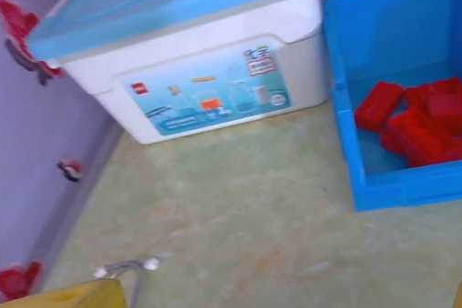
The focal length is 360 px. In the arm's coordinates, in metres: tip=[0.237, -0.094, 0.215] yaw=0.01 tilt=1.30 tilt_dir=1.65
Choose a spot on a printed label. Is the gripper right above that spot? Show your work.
Printed label: at (212, 96)
Where the gripper would land: below the image
Gap right in the image ≈ -0.131 m
Gap up in the image ≈ 0.314 m
Image right, in the arm's axes = (cos(yaw), sin(yaw)) = (cos(0.01), sin(0.01)) = (1.000, 0.010)
Image up, in the arm's axes = (-sin(yaw), cos(yaw)) = (-0.010, 1.000)
Move = gap right · image right + gap up · image up = -0.131 · (1.000, 0.010) + 0.314 · (-0.010, 1.000) = (-0.134, 0.313) m
Goal = tip + move = (0.237, -0.094) + (-0.134, 0.313) = (0.103, 0.219) m
Distance to move = √((-0.134)² + 0.313²) = 0.340 m
Lined up (within 0.02 m)? 0.340 ≥ 0.02, so no
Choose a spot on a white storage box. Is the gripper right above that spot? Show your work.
White storage box: at (189, 45)
Where the gripper would land: below the image
Gap right in the image ≈ -0.125 m
Gap up in the image ≈ 0.305 m
Image right, in the arm's axes = (cos(yaw), sin(yaw)) = (cos(0.01), sin(0.01)) = (1.000, 0.010)
Image up, in the arm's axes = (-sin(yaw), cos(yaw)) = (-0.010, 1.000)
Move = gap right · image right + gap up · image up = -0.125 · (1.000, 0.010) + 0.305 · (-0.010, 1.000) = (-0.128, 0.304) m
Goal = tip + move = (0.237, -0.094) + (-0.128, 0.304) = (0.109, 0.210) m
Distance to move = √((-0.128)² + 0.304²) = 0.330 m
Lined up (within 0.02 m)? 0.330 ≥ 0.02, so no
